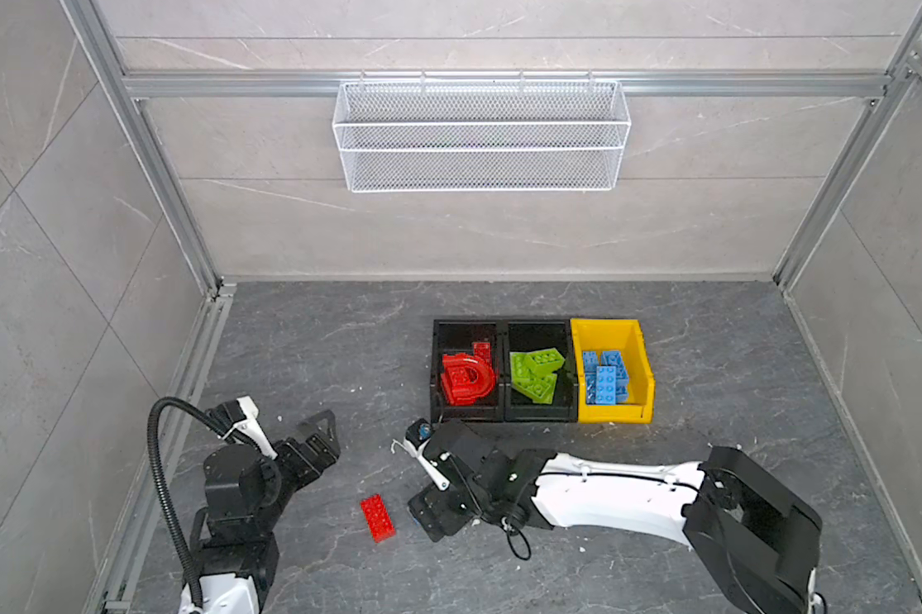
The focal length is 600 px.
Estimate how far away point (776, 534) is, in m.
0.508
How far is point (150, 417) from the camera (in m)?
0.617
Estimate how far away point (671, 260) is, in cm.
124.4
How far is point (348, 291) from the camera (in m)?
1.216
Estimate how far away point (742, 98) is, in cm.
97.8
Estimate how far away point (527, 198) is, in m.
1.122
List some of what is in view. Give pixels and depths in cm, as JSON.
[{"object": "red lego brick", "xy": [379, 520], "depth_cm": 89.4}, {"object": "white wire mesh basket", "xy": [566, 140], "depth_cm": 90.3}]
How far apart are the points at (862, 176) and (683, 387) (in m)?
0.481
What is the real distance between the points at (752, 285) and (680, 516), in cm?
86.8
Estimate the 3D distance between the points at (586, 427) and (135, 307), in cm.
77.7
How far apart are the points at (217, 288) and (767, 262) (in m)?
1.147
